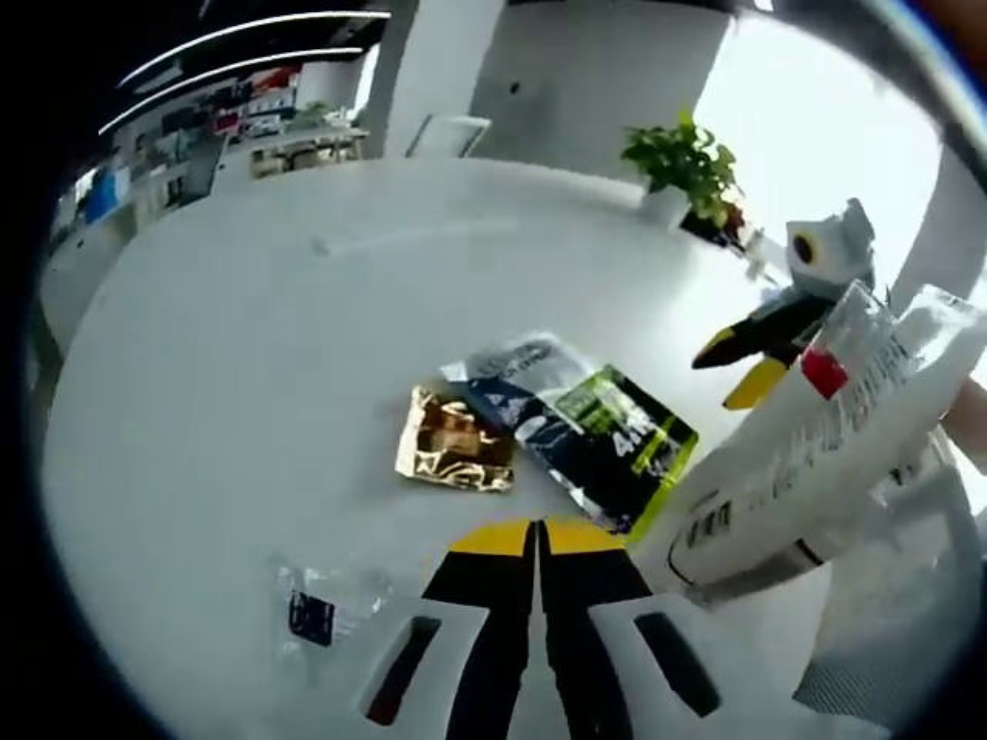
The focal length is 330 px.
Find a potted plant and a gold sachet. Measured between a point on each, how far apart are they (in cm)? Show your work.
Potted plant: pixel (688, 158), depth ≈ 64.7 cm
Gold sachet: pixel (455, 438), depth ≈ 17.7 cm
Gap in the image plane ≈ 78.9 cm
Depth gap = 64.7 - 17.7 = 47.0 cm
Straight-line distance = sqrt(gap in the image plane^2 + depth gap^2) = sqrt(78.9^2 + 47.0^2) = 91.8 cm
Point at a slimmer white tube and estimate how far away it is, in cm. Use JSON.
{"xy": [773, 563], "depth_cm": 9.0}
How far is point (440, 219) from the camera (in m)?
0.407
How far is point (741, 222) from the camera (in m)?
1.055
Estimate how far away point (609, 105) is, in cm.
172.9
